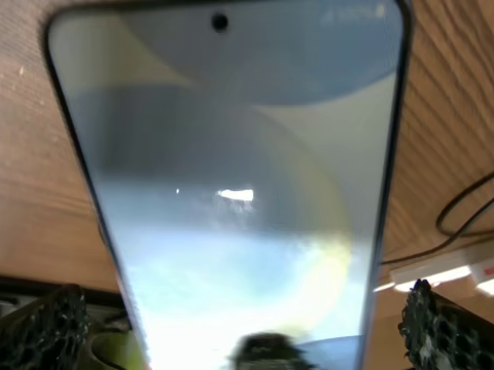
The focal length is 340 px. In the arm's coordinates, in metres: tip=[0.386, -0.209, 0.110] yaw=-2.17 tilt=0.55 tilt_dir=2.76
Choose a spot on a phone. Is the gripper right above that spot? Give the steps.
Phone: pixel (232, 97)
Where the gripper would land: (247, 289)
Error right in the picture ≈ 0.000 m
Error up in the picture ≈ 0.048 m
Picture right, in the arm's axes = (cos(yaw), sin(yaw)) = (cos(-2.17), sin(-2.17)) = (-0.564, -0.826)
Picture up, in the arm's axes = (-sin(yaw), cos(yaw)) = (0.826, -0.564)
Move = error right × picture right + error up × picture up = 0.000 × (-0.564, -0.826) + 0.048 × (0.826, -0.564) = (0.040, -0.027) m
Target = tip + move = (0.386, -0.209) + (0.040, -0.027) = (0.426, -0.236) m
Distance to move = √(0.040² + (-0.027)²) = 0.048 m
Lined up (within 0.02 m)? 0.048 ≥ 0.02, so no
